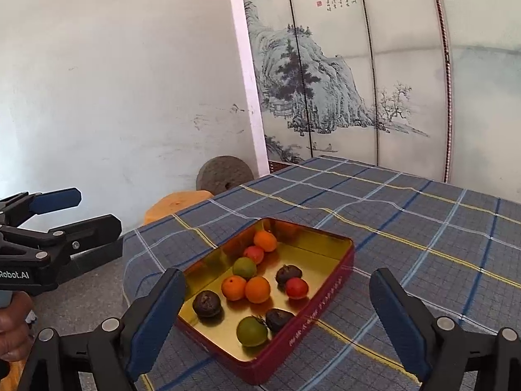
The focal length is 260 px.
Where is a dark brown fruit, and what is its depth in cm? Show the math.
Pixel: (289, 271)
Edges: (276, 280), (299, 268)
Apparent size = sqrt((299 - 276)**2 + (280 - 268)**2) = 26 px
Actual size ~ 3.6 cm
Depth = focal length * actual size / apparent size = 260 * 3.6 / 26 = 36.0 cm
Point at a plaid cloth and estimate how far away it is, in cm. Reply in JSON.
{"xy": [488, 262], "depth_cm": 30.5}
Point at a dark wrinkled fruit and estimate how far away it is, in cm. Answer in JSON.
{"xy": [206, 305], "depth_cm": 30.4}
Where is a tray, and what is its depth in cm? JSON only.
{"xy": [324, 256], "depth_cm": 39.9}
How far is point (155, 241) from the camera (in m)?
0.497
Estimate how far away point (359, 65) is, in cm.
115.0
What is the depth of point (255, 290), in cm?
31.8
